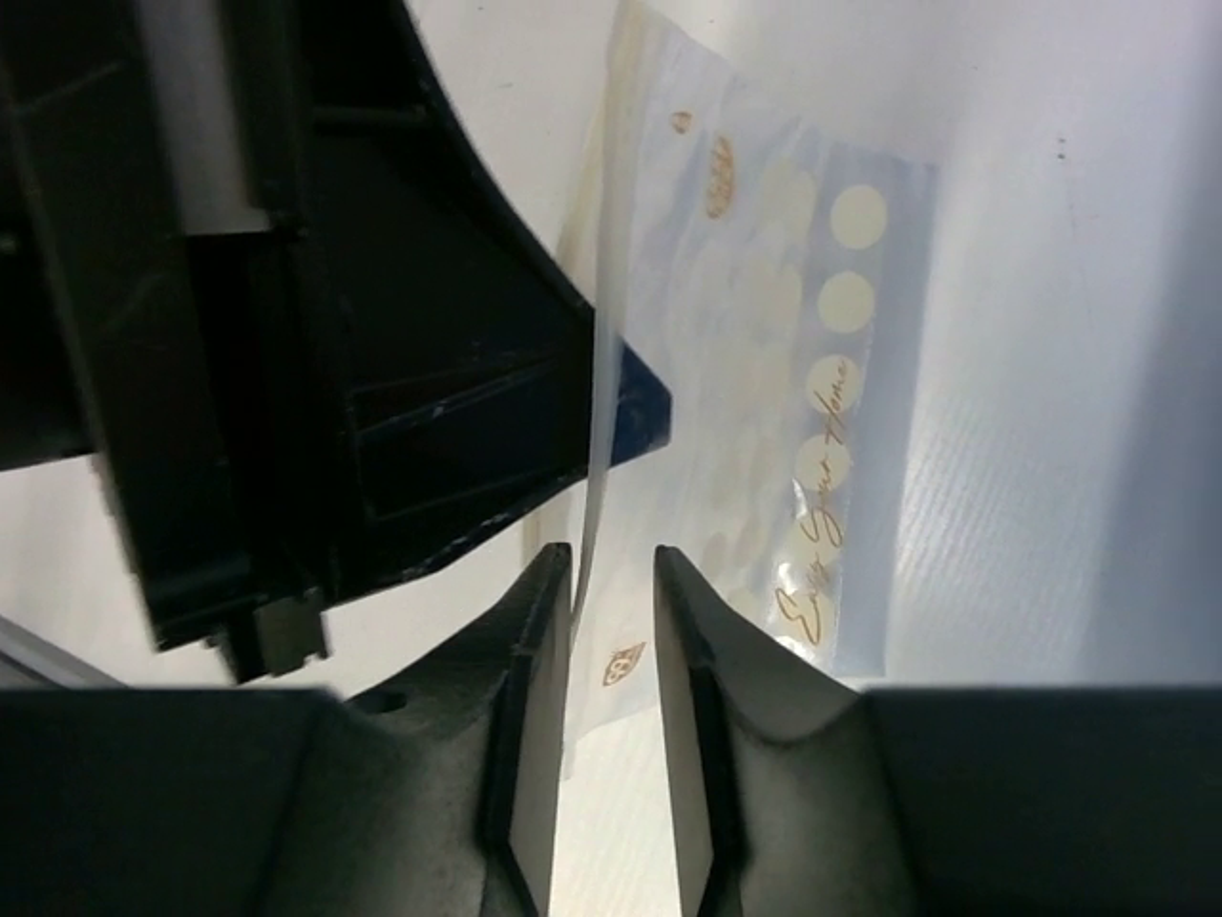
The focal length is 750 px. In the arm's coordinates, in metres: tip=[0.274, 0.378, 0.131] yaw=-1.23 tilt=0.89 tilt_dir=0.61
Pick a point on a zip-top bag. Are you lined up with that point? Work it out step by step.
Zip-top bag: at (802, 383)
Spot straight below the gripper: (719, 513)
Error right in the picture ~ 0.028 m
Error up in the picture ~ 0.044 m
Picture right, in the arm's axes = (cos(yaw), sin(yaw)) = (cos(-1.23), sin(-1.23)) = (0.334, -0.942)
Picture up, in the arm's axes = (-sin(yaw), cos(yaw)) = (0.942, 0.334)
Move = error right * picture right + error up * picture up = 0.028 * (0.334, -0.942) + 0.044 * (0.942, 0.334) = (0.051, -0.012) m
Target = tip + move = (0.274, 0.378) + (0.051, -0.012) = (0.325, 0.366) m
Distance to move = sqrt(0.051**2 + (-0.012)**2) = 0.052 m
Lined up (within 0.02 m)? 0.052 >= 0.02, so no
